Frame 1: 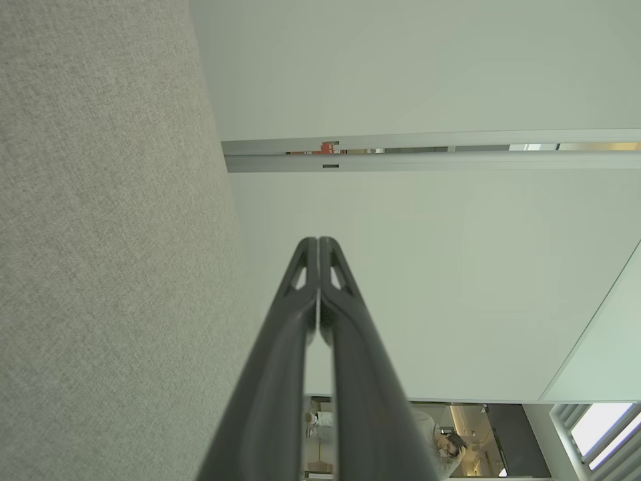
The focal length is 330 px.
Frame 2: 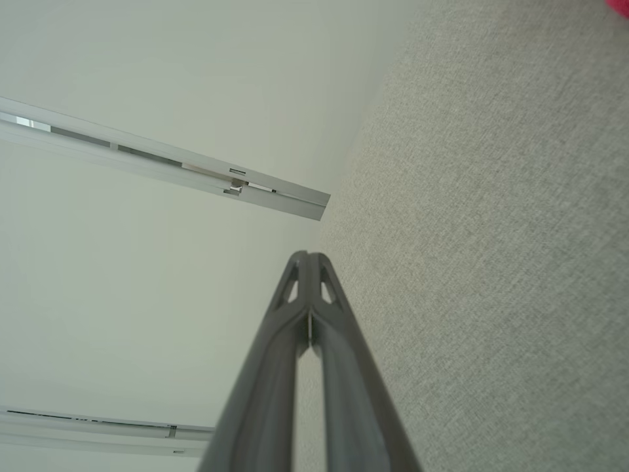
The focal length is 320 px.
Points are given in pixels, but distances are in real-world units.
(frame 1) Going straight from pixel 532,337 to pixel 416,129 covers 80 cm.
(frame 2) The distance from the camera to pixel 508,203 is 17 cm.
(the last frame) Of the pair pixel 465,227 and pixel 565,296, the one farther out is pixel 465,227.
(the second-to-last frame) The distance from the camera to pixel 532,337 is 103 cm.
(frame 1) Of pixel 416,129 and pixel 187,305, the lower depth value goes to pixel 187,305.
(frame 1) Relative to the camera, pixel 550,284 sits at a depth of 90 cm.
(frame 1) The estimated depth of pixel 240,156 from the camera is 70 cm.
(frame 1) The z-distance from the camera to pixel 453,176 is 72 cm.
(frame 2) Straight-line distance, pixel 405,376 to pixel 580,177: 15 cm.
